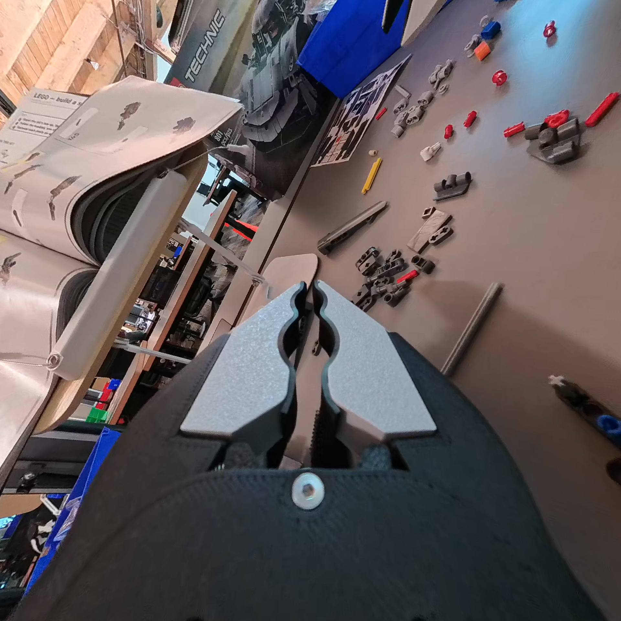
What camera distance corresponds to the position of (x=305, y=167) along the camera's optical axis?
1.726ft

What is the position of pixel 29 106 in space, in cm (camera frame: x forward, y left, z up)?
(34.3, 37.0, 26.8)

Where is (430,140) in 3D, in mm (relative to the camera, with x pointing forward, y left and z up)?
(237, -109, 155)

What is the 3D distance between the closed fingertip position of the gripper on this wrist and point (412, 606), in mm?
129

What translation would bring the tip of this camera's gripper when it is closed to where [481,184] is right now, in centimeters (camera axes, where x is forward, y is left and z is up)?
(2.3, -11.4, 6.9)

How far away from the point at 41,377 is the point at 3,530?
17.248ft

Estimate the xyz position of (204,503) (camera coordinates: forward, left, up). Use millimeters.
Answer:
(48, 19, -35)

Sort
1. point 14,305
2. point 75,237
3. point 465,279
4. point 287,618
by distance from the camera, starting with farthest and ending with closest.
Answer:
point 14,305, point 75,237, point 465,279, point 287,618

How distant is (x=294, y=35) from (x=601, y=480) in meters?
0.698

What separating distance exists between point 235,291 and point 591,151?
522 millimetres

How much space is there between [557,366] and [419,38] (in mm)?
458

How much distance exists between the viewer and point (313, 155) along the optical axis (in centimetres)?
51.8

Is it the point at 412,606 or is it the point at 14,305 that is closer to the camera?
the point at 412,606

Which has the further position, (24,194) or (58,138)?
(58,138)

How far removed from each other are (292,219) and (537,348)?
0.407m

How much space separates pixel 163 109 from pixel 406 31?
26.3cm

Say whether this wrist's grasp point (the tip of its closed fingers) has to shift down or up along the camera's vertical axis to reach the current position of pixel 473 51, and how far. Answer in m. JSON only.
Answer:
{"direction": "up", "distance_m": 0.221}

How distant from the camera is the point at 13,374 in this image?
233mm

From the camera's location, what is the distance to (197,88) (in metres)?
0.449

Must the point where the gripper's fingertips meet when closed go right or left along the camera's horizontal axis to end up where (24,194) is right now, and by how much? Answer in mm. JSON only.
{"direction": "left", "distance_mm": 255}

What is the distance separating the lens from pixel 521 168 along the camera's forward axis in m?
0.156

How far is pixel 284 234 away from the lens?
1.496 feet

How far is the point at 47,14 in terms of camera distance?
3.505m

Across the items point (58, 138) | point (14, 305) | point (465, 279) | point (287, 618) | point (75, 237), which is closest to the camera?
point (287, 618)

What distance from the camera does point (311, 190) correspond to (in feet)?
1.433

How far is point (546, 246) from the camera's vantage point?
0.422 ft
